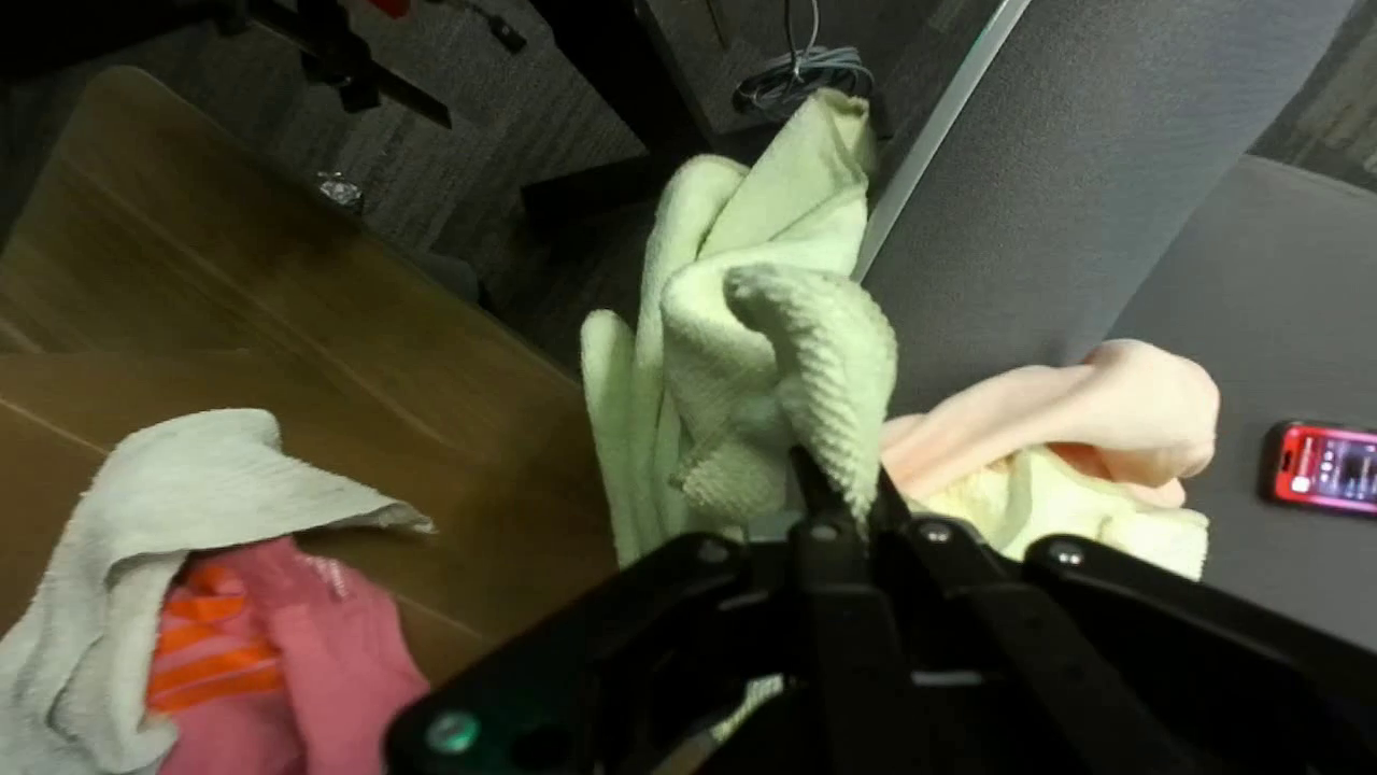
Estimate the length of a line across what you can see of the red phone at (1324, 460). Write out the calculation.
Physical size ≈ 7.5 cm
Edges: (1318, 508), (1330, 424)
Size in the image = √((1330 - 1318)² + (508 - 424)²) = 85 px
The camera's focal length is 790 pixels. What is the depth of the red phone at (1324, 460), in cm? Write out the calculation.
Distance = focal length · physical size / size in the image = 790 · 7.5 / 85 = 69.7 cm
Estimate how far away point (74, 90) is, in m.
1.555
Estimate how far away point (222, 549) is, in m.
0.384
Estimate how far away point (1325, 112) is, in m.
1.209
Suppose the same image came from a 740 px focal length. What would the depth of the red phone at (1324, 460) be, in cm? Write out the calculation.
Distance = focal length · physical size / size in the image = 740 · 7.5 / 85 = 65.3 cm
